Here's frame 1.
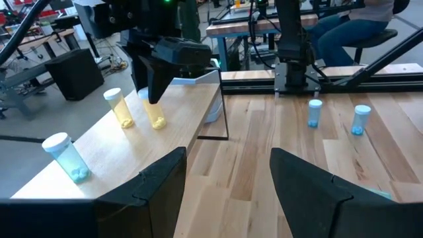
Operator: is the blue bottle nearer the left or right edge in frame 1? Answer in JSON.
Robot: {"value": "left"}
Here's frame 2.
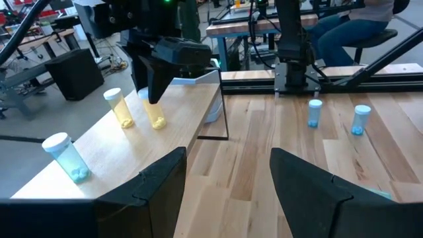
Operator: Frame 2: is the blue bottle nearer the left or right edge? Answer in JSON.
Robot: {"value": "left"}
